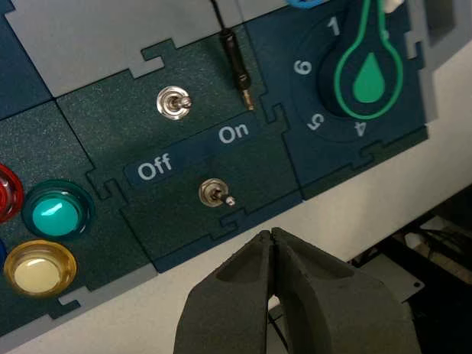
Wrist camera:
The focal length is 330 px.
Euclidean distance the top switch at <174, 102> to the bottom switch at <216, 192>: 5.4 centimeters
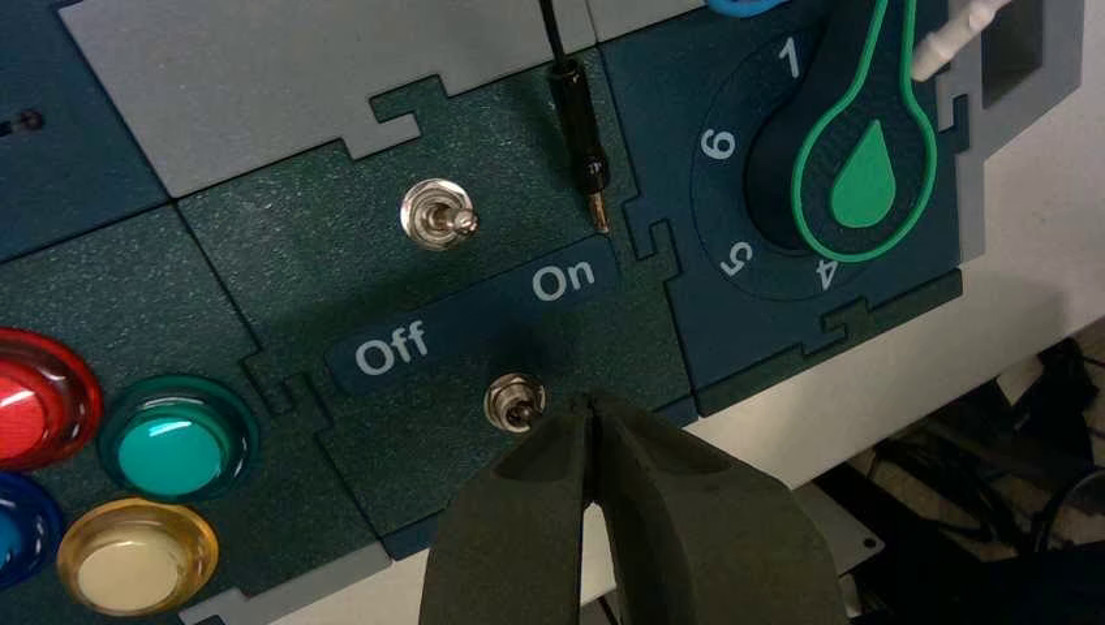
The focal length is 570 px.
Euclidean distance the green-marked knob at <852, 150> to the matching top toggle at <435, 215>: 10.1 centimeters
